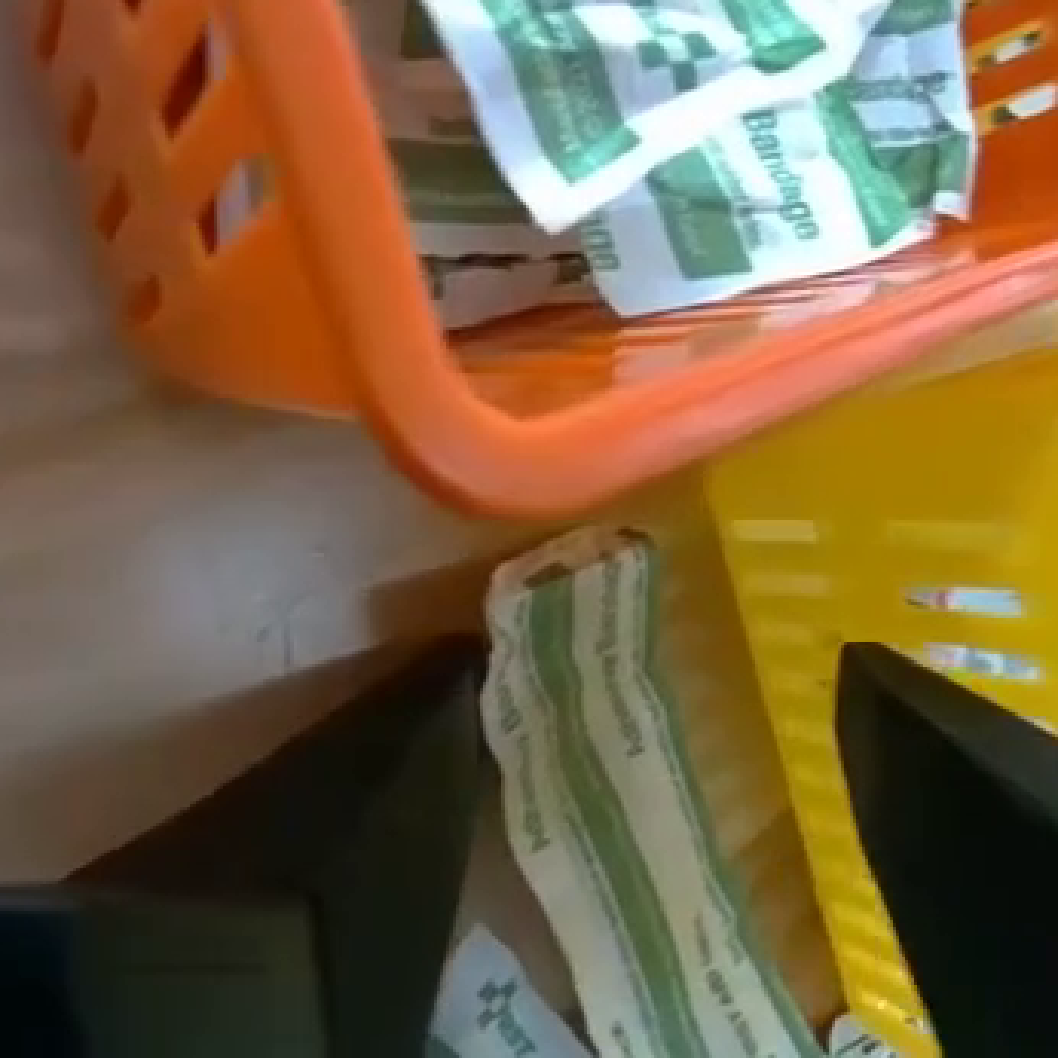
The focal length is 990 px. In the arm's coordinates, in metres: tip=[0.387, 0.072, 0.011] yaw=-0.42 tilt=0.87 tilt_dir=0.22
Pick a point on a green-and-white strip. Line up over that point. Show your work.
Green-and-white strip: pixel (603, 784)
Spot straight below the gripper: (600, 686)
Offset right in the image ≈ 0.002 m
Offset up in the image ≈ -0.012 m
Image right, in the arm's axes = (cos(yaw), sin(yaw)) = (cos(-0.42), sin(-0.42)) = (0.913, -0.408)
Image up, in the arm's axes = (-sin(yaw), cos(yaw)) = (0.408, 0.913)
Move = offset right × image right + offset up × image up = 0.002 × (0.913, -0.408) + (-0.012) × (0.408, 0.913) = (-0.003, -0.012) m
Goal = tip + move = (0.387, 0.072) + (-0.003, -0.012) = (0.384, 0.060) m
Length of the move = √((-0.003)² + (-0.012)²) = 0.012 m
Lined up before the move (within 0.02 m)? 0.012 < 0.02, so yes
